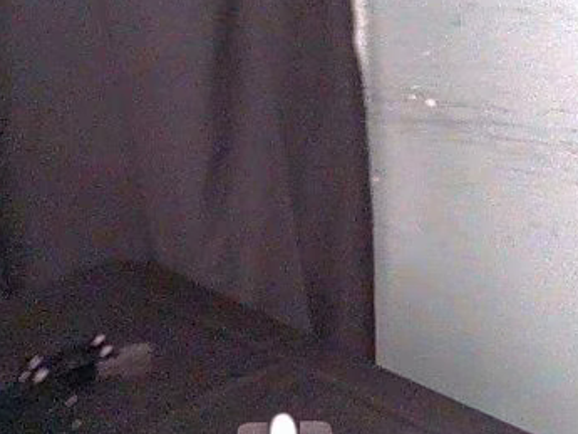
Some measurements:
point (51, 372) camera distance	37.1 centimetres
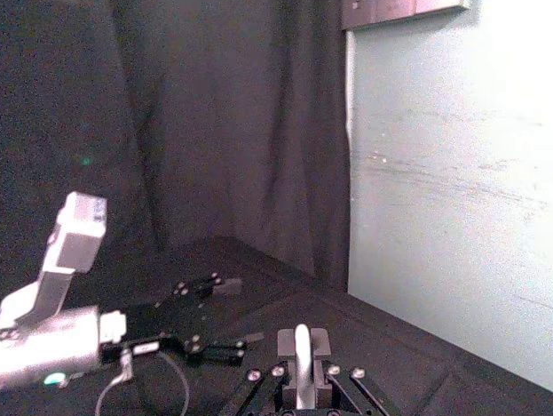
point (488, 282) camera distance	70.4 centimetres
